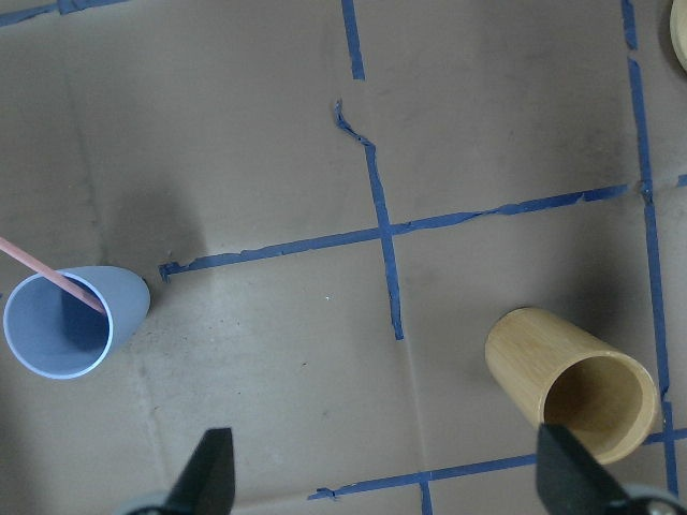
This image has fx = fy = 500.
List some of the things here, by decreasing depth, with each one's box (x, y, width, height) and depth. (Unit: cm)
blue plastic cup: [3, 266, 147, 113], 38.8 cm
pink straw: [0, 237, 106, 77], 33.8 cm
beige round object: [485, 308, 173, 156], 33.2 cm

